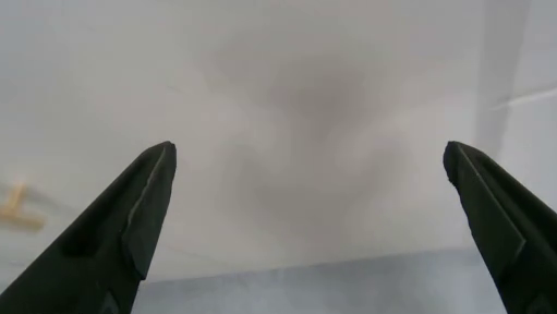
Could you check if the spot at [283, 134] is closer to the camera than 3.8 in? no
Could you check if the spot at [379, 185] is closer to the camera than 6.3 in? no
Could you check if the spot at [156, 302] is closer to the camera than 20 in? no
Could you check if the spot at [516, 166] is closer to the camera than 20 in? yes
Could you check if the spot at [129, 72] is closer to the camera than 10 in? yes
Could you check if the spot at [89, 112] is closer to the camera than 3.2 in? no
